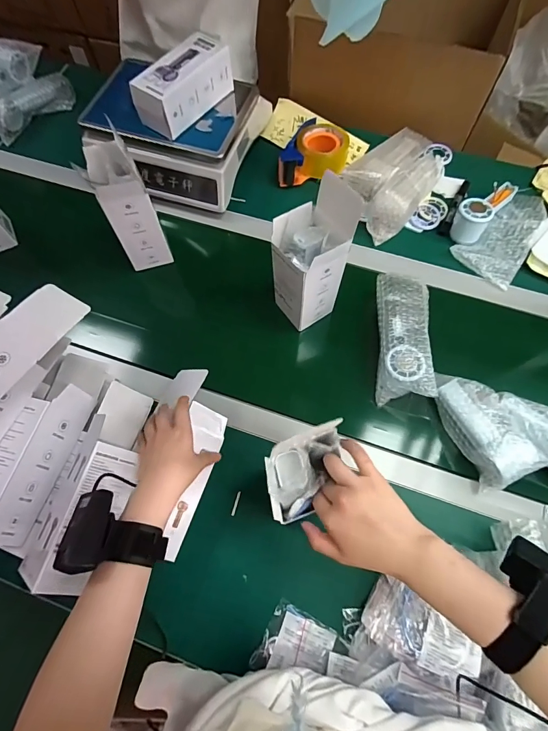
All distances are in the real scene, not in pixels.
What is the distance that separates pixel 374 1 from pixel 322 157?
0.523 m

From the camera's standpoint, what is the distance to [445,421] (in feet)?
1.867

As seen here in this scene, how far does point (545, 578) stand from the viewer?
289mm

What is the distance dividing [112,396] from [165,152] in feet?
1.286

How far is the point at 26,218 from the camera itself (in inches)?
30.58

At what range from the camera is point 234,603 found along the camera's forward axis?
0.512 m

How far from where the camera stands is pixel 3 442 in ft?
1.458

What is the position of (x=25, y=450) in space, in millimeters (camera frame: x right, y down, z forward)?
(-288, 98, 443)

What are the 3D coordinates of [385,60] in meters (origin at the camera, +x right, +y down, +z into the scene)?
(0.209, -0.572, 0.716)

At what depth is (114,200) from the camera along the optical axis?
55.3cm

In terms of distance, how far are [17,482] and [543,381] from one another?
0.918 m

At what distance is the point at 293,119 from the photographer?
32.00 inches

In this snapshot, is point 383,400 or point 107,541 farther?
point 383,400

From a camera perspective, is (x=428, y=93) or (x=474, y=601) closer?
(x=474, y=601)

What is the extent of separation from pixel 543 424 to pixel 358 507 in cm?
34.6

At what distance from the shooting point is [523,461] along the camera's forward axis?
0.507m

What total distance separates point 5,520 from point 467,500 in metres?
0.590

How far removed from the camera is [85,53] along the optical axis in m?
1.358

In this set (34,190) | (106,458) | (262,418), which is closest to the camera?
(106,458)

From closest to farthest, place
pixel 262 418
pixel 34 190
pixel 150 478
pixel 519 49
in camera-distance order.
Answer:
pixel 150 478 → pixel 262 418 → pixel 34 190 → pixel 519 49

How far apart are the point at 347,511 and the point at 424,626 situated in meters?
0.229

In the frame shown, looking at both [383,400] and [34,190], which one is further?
[34,190]

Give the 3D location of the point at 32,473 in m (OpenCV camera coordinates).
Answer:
(-0.288, 0.129, 0.455)
